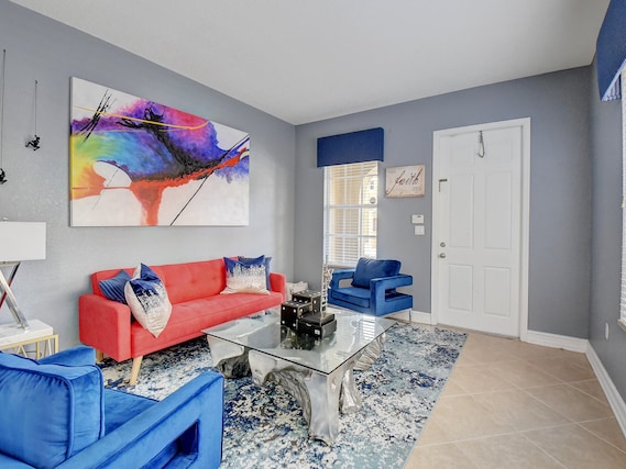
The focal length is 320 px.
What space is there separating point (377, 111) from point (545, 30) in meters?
1.98

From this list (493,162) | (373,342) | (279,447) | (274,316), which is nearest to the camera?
(279,447)

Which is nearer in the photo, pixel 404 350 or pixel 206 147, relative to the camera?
pixel 404 350

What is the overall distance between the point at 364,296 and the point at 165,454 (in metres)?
2.56

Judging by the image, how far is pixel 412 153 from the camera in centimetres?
397

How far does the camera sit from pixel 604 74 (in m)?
2.11

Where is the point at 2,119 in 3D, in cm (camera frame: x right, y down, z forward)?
(-221, -82, 231)

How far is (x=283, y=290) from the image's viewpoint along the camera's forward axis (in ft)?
12.3

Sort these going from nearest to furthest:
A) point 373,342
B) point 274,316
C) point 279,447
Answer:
point 279,447 → point 373,342 → point 274,316

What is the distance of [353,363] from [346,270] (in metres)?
2.19

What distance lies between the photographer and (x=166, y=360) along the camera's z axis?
2.73 metres

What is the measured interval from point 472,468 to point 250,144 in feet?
12.7

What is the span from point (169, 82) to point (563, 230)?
4.21 meters

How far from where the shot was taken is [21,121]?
7.86 feet

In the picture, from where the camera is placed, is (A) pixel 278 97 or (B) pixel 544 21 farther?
(A) pixel 278 97

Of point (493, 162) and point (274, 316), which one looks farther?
point (493, 162)

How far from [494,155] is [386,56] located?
1.61 meters

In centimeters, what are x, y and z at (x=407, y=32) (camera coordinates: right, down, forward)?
(77, -165, 260)

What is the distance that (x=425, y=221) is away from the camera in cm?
388

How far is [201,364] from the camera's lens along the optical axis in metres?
2.69

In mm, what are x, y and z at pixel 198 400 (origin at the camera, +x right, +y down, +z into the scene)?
(-422, 615, 1192)

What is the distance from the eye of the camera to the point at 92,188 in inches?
108

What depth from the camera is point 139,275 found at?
2.72 meters
